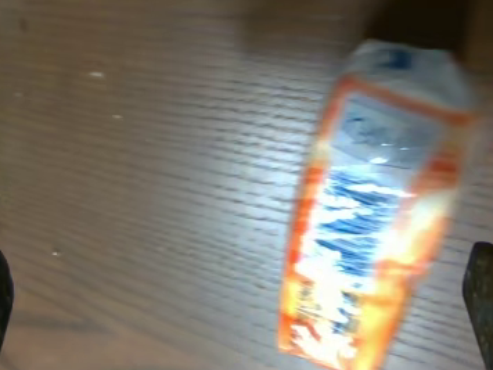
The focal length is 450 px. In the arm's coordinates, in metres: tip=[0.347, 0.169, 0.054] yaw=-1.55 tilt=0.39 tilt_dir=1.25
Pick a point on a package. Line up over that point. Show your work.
Package: pixel (380, 186)
Going straight down, the gripper lands at: (300, 173)
Error right in the picture ≈ 0.027 m
Error up in the picture ≈ 0.024 m, after correcting for the viewing angle (in raw pixels, the point is below the landing spot)
Picture right, in the arm's axes = (cos(yaw), sin(yaw)) = (cos(-1.55), sin(-1.55)) = (0.021, -1.000)
Picture up, in the arm's axes = (-sin(yaw), cos(yaw)) = (1.000, 0.021)
Move = error right × picture right + error up × picture up = 0.027 × (0.021, -1.000) + 0.024 × (1.000, 0.021) = (0.025, -0.026) m
Goal = tip + move = (0.347, 0.169) + (0.025, -0.026) = (0.372, 0.143) m
Distance to move = √(0.025² + (-0.026)²) = 0.036 m
Already lined up (within 0.02 m)? 0.036 ≥ 0.02, so no
